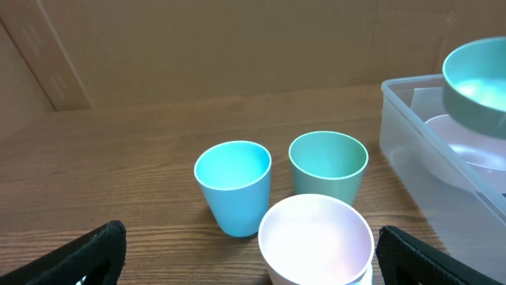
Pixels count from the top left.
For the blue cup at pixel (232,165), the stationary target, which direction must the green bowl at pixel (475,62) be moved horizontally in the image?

left

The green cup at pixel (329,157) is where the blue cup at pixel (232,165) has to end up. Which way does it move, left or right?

right

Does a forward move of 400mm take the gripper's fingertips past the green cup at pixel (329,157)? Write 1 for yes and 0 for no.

1

